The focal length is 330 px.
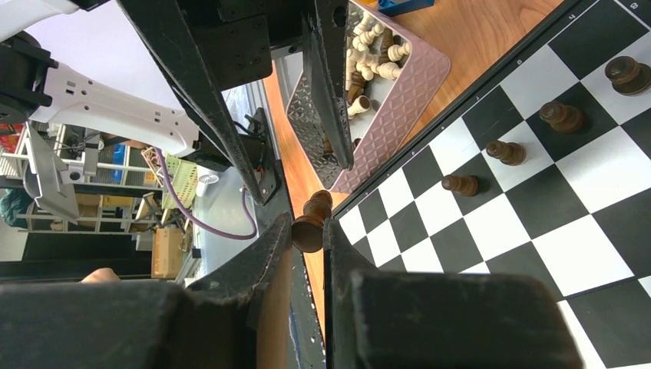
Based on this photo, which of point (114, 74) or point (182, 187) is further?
point (182, 187)

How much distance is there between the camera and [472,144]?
249 mm

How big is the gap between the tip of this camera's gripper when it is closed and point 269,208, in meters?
0.449

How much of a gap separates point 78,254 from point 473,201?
474.5cm

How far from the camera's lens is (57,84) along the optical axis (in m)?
0.379

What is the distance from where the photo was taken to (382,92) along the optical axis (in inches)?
14.55

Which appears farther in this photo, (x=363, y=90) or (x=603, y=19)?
(x=363, y=90)

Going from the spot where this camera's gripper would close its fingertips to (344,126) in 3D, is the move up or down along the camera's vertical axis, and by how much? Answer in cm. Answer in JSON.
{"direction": "up", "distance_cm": 4.8}

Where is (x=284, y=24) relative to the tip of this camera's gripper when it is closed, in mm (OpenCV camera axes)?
(-15, -106, 34)

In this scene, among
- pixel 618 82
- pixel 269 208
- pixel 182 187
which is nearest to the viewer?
pixel 618 82

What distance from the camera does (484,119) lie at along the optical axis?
0.798 ft

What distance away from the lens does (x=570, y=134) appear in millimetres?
196

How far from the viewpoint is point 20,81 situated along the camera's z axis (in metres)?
0.350

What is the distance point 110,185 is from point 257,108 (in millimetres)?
4290

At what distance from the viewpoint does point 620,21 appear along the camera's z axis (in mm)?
182

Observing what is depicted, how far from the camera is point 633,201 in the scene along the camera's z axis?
0.555 ft

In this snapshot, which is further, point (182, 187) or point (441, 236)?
point (182, 187)

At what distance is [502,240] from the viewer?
0.729 feet

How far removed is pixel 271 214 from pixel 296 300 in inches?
6.32

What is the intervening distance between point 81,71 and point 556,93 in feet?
2.817

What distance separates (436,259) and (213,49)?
22.0 cm

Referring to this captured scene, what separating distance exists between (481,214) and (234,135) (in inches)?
7.12

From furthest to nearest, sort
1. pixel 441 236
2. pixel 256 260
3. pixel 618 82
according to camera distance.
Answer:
pixel 441 236
pixel 618 82
pixel 256 260

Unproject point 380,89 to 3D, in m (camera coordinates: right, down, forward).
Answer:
(0.066, -0.105, 0.373)

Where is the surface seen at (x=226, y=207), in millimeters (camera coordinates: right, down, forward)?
(-231, 59, 792)

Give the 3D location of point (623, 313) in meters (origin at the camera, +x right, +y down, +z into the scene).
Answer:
(0.155, 0.067, 0.168)

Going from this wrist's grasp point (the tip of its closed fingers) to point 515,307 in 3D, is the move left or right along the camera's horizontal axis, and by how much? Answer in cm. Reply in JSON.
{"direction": "right", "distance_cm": 2.5}
